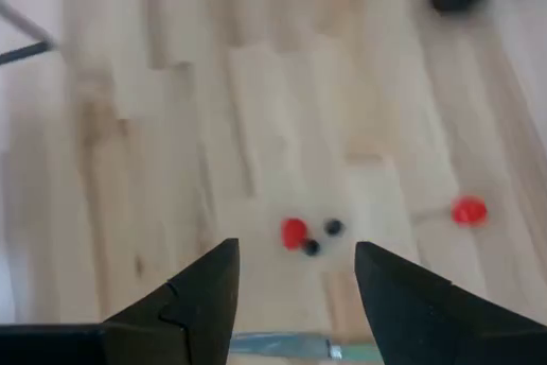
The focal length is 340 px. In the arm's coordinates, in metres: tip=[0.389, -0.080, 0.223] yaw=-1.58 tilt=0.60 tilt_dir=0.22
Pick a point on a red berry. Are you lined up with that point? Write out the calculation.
Red berry: pixel (294, 232)
Spot straight below the gripper: (314, 269)
Error right in the image ≈ -0.016 m
Error up in the image ≈ 0.031 m
Image right, in the arm's axes = (cos(yaw), sin(yaw)) = (cos(-1.58), sin(-1.58)) = (-0.009, -1.000)
Image up, in the arm's axes = (-sin(yaw), cos(yaw)) = (1.000, -0.009)
Move = error right × image right + error up × image up = -0.016 × (-0.009, -1.000) + 0.031 × (1.000, -0.009) = (0.031, 0.016) m
Target = tip + move = (0.389, -0.080) + (0.031, 0.016) = (0.420, -0.064) m
Distance to move = √(0.031² + 0.016²) = 0.035 m
Lined up (within 0.02 m)? 0.035 ≥ 0.02, so no
